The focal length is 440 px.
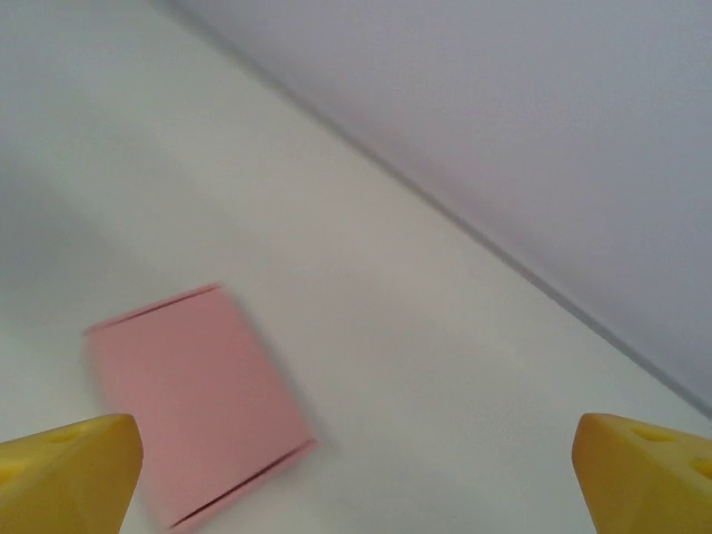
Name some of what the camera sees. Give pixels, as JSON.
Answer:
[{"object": "box", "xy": [195, 405]}]

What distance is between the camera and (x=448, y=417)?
1.321 ft

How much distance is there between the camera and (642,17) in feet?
1.36

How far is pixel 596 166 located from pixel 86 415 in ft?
1.85

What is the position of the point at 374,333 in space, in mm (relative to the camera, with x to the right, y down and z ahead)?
(16, 66, 432)

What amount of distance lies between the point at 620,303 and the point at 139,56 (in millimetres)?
729

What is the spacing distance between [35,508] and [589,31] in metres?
0.55

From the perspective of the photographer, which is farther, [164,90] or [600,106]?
[164,90]

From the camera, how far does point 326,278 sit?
0.45 meters

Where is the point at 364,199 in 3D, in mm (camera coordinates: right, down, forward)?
(8, -85, 555)

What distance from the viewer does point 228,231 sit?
0.45 metres

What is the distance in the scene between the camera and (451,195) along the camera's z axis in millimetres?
627

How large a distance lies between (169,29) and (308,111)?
0.25 m

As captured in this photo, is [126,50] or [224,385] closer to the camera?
[224,385]

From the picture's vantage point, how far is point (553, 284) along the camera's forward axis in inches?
23.66

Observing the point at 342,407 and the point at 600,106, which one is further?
the point at 600,106

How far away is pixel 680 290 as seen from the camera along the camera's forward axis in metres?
0.53

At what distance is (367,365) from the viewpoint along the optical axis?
0.41 m
